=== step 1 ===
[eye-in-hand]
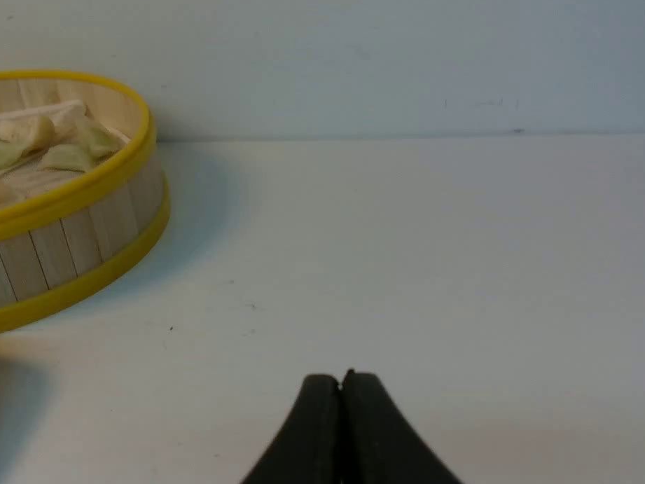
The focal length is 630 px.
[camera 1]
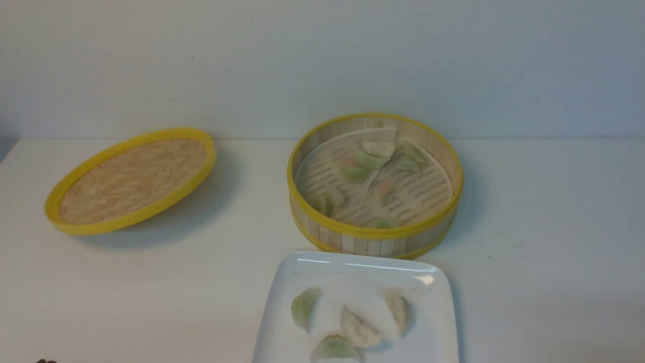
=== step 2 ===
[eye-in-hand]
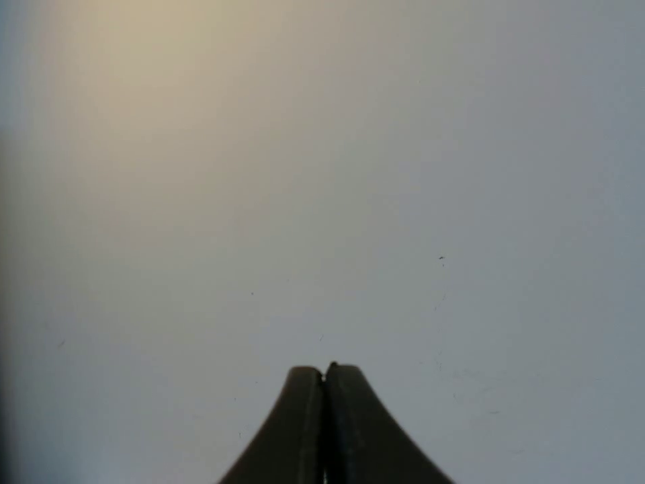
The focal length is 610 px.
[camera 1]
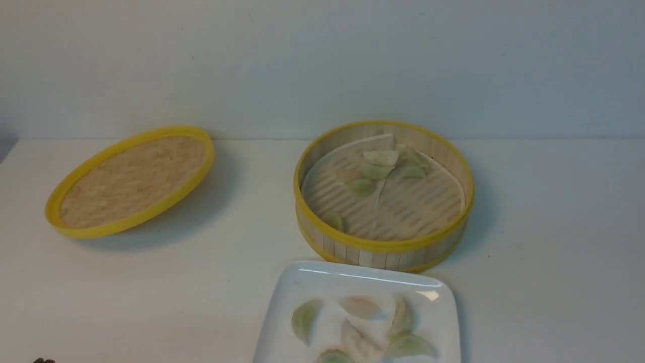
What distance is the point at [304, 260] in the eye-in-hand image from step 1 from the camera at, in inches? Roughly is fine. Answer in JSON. {"answer_in": 16}
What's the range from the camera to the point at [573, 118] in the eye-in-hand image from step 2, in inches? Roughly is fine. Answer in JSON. {"answer_in": 22}
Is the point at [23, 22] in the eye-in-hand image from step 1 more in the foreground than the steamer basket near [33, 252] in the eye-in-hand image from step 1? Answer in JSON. {"answer": false}
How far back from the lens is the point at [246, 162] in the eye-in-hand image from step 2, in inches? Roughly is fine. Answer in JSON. {"answer_in": 30}
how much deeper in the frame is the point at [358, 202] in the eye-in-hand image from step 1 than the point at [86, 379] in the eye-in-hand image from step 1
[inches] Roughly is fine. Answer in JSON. {"answer_in": 6}
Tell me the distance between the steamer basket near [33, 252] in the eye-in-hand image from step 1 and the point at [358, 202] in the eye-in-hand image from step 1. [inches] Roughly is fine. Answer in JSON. {"answer_in": 9}
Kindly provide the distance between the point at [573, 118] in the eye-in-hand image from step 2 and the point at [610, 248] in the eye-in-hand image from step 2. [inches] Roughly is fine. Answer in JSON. {"answer_in": 5}
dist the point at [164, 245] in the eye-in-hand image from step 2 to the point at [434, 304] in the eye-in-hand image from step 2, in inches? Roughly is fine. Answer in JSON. {"answer_in": 16}
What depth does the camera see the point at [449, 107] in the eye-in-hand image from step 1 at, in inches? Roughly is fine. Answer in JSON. {"answer_in": 22}
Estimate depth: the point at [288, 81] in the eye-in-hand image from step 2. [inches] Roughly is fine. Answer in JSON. {"answer_in": 28}
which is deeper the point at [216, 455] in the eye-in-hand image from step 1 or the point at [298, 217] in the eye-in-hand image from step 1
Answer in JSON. {"answer": "point at [298, 217] in the eye-in-hand image from step 1"}
